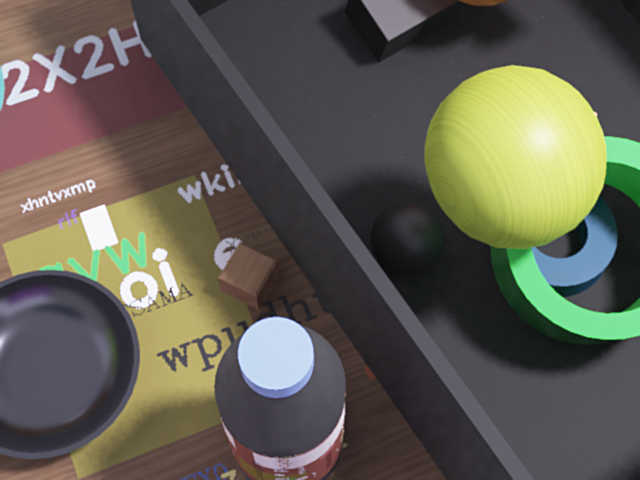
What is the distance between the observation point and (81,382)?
2.070 feet

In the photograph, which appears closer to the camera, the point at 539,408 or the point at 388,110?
the point at 539,408

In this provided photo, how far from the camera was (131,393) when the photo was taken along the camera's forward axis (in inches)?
23.97

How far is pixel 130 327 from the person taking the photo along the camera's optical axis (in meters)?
0.622

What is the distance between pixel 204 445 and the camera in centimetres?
62.2

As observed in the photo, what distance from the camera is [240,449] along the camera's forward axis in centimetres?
54.3

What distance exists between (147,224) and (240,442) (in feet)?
0.603

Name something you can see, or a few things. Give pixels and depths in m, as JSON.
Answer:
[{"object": "bowl", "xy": [62, 362], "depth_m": 0.635}]

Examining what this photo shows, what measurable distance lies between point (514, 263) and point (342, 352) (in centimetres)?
11.0

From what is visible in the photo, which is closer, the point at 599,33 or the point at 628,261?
the point at 628,261

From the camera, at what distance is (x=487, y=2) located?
649 mm

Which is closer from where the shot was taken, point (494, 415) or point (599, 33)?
point (494, 415)

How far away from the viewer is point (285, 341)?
482 millimetres

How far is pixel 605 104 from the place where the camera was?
2.276 ft

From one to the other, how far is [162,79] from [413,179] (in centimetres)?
16.0

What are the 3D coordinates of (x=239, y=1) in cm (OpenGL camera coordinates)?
(-4.8, 14.3, -72.2)

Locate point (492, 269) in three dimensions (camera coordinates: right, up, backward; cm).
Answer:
(9.4, -1.6, -65.5)

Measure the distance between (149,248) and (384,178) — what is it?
5.39 inches
